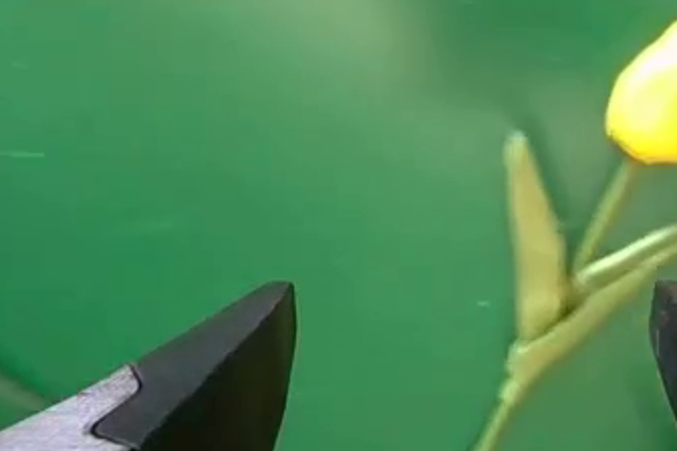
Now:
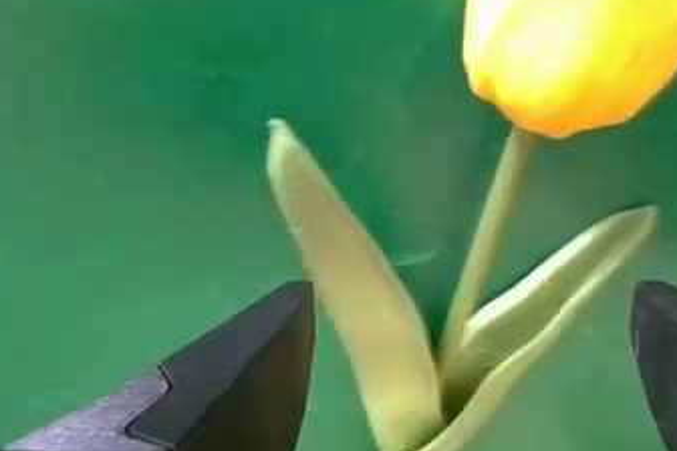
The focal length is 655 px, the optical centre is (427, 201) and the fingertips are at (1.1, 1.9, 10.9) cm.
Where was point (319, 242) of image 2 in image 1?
[524, 195]
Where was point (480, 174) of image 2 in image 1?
[607, 181]
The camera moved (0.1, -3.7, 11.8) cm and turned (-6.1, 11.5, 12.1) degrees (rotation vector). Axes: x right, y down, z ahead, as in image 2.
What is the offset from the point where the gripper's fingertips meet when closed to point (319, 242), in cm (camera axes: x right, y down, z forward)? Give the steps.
Same point in image 1: (524, 195)
Lens distortion: small
With the camera's turn undone = (524, 195) rotated by (6.1, -11.5, -12.1) degrees = (382, 119)
Disparity in y = 119 - 242 = -123 px
Pixels from centre = 119 - 201 = -82 px
Depth = (focal length × move down - pixels from centre × move ahead) / disparity = (655 × (-3.7) - (-82) × 11.8) / (-123) = (-2423.5 - (-967.6)) / (-123) = -1455.9 / (-123) = 11.8 cm
Right of the camera = (x - centre x) × depth / focal length = (319 - 427) × 11.8 / 655 = -1.9 cm
Down from the camera = (y - centre y) × depth / focal length = (242 - 201) × 11.8 / 655 = 0.7 cm
From the fingertips = (right, down, depth) - fingertips = (-1.9, 0.7, 11.8) - (1.1, 1.9, 10.9) = (-3.0, -1.2, 0.9) cm
Would the fingertips close on that exact spot? maybe
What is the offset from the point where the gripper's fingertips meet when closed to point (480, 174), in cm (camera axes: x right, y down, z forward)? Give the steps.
Same point in image 1: (607, 181)
Lens distortion: small
With the camera's turn undone = (607, 181) rotated by (6.1, -11.5, -12.1) degrees = (458, 90)
Disparity in y = 90 - 174 = -84 px
Pixels from centre = 90 - 201 = -111 px
Depth = (focal length × move down - pixels from centre × move ahead) / disparity = (655 × (-3.7) - (-111) × 11.8) / (-84) = (-2423.5 - (-1309.8)) / (-84) = -1113.7 / (-84) = 13.3 cm
Right of the camera = (x - centre x) × depth / focal length = (480 - 427) × 13.3 / 655 = 1.1 cm
Down from the camera = (y - centre y) × depth / focal length = (174 - 201) × 13.3 / 655 = -0.5 cm
From the fingertips = (right, down, depth) - fingertips = (1.1, -0.5, 13.3) - (1.1, 1.9, 10.9) = (0.0, -2.4, 2.4) cm
Would the fingertips close on that exact spot? no
